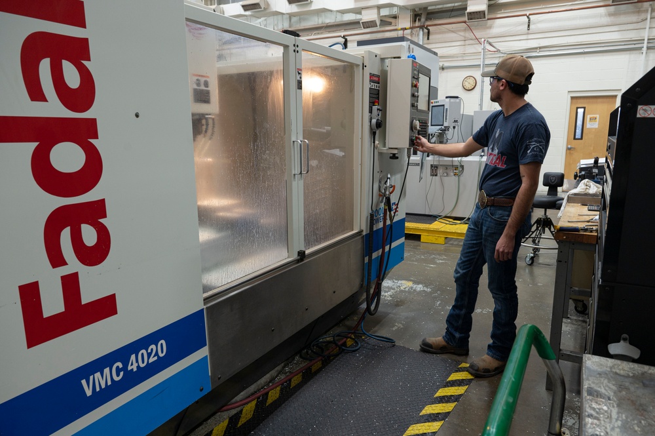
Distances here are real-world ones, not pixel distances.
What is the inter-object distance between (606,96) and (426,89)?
18.9 ft

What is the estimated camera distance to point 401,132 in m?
2.60

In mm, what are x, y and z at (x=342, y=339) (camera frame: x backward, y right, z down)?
(-2639, 89, 734)

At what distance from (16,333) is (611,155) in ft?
6.65

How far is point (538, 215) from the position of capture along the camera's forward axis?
6.07 m

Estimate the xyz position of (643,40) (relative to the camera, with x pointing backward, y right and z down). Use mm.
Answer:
(-6523, 4735, -2660)

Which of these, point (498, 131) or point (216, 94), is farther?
point (498, 131)

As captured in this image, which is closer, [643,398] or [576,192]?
[643,398]

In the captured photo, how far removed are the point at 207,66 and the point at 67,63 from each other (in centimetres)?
64

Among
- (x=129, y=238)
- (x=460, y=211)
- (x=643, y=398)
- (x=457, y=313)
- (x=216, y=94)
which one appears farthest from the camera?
(x=460, y=211)

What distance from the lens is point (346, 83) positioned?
2465mm

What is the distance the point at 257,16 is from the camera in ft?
24.0

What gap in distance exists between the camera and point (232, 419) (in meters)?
1.92

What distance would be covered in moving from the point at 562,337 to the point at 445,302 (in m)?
0.80

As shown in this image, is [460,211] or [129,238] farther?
[460,211]

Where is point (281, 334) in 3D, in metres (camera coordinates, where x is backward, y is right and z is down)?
(-2.06, -0.22, 0.55)

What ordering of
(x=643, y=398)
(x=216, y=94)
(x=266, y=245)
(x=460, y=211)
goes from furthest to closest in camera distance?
(x=460, y=211) > (x=266, y=245) > (x=216, y=94) > (x=643, y=398)

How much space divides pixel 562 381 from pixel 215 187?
1.37 metres

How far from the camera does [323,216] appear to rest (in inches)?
94.8

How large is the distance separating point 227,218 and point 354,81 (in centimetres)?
116

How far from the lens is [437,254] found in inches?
175

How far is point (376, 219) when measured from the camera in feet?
9.14

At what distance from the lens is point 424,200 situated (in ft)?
18.5
